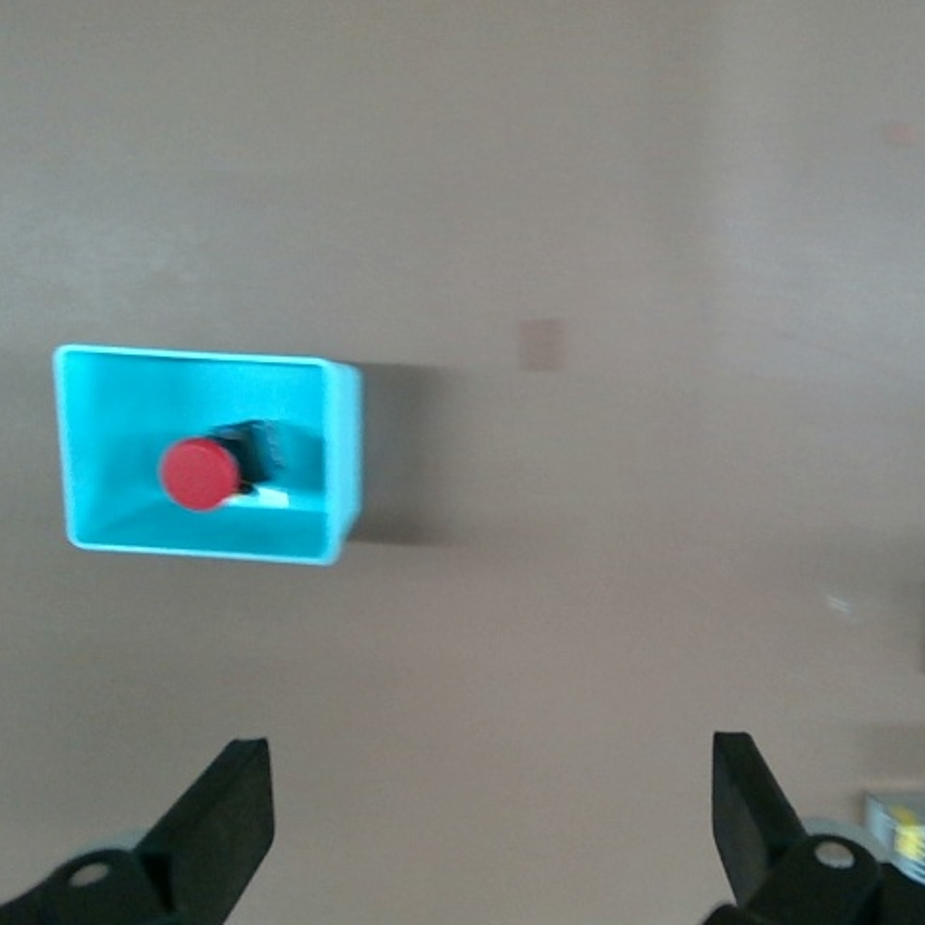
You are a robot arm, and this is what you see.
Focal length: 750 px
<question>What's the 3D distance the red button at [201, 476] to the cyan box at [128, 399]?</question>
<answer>Approximately 3.7in.</answer>
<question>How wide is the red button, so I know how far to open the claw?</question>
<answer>Approximately 1.5in.</answer>
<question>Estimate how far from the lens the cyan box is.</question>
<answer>Approximately 17.0in.</answer>
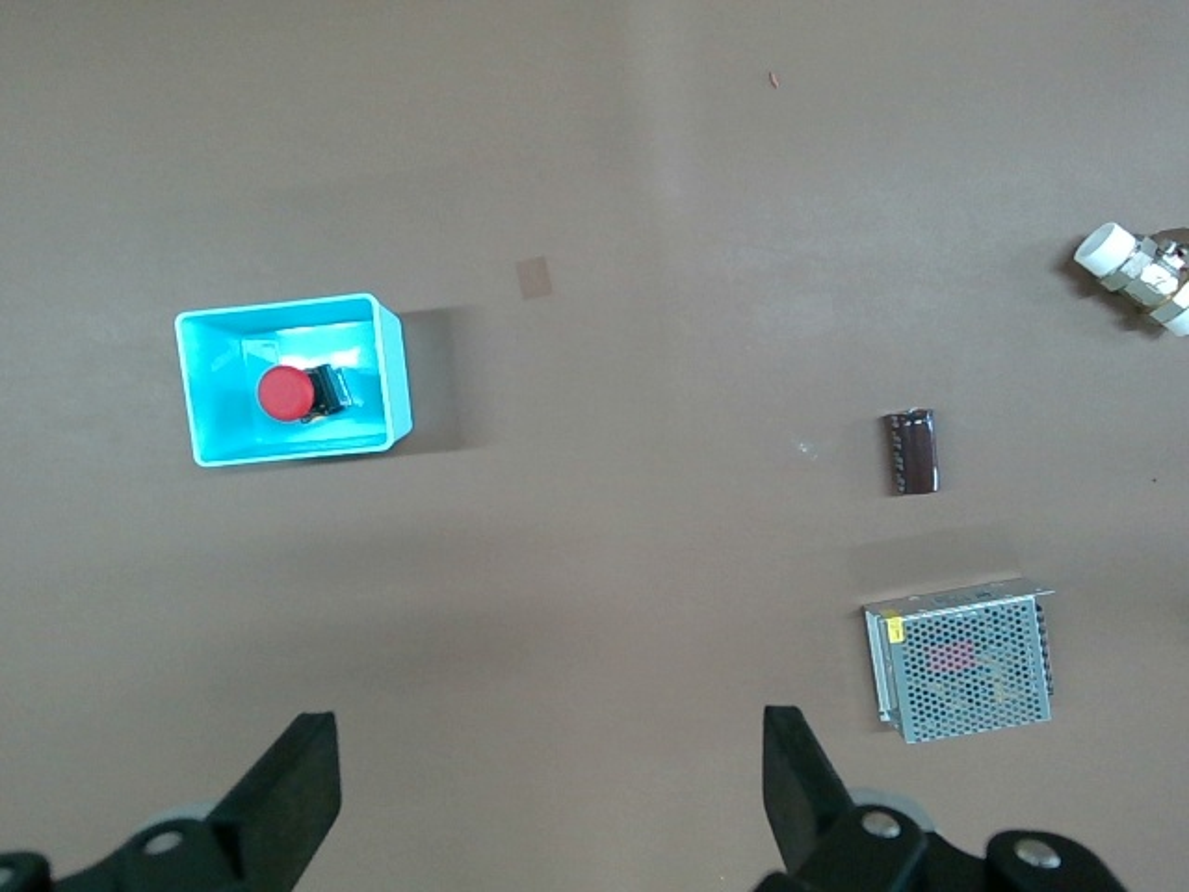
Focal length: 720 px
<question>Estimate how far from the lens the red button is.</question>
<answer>Approximately 19.4in.</answer>
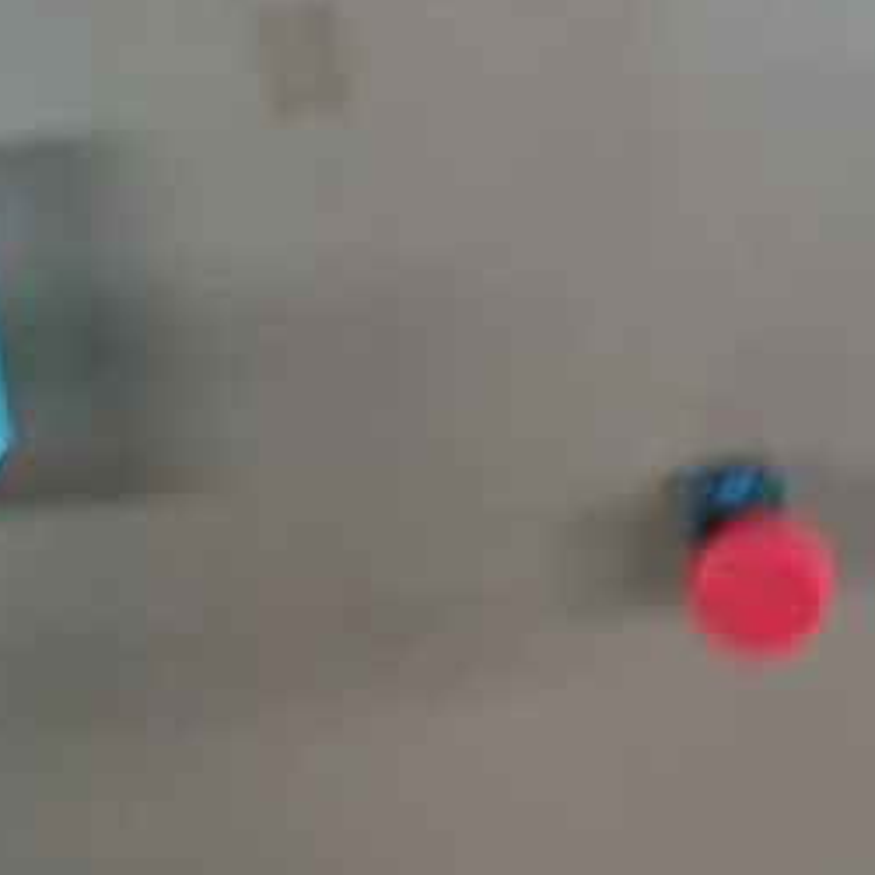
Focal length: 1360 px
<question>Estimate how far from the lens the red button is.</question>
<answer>Approximately 14.3in.</answer>
